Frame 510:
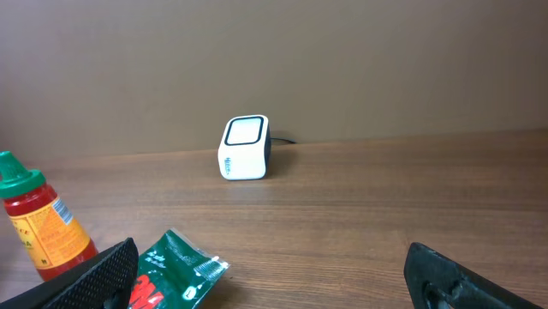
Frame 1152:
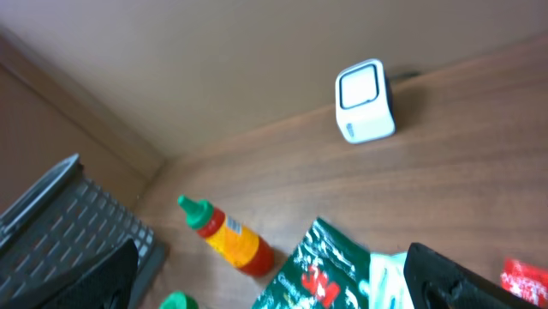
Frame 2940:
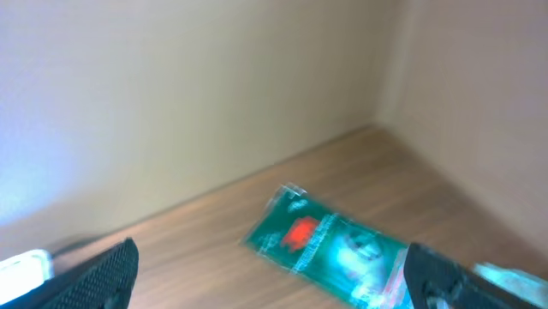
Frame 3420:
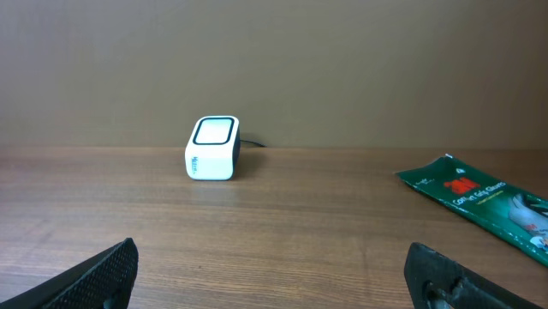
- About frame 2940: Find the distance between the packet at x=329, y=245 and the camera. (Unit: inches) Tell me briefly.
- Around 18.3 in.
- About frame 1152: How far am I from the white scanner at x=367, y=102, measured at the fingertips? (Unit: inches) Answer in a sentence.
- The fingertips are 16.9 in from the white scanner at x=367, y=102.
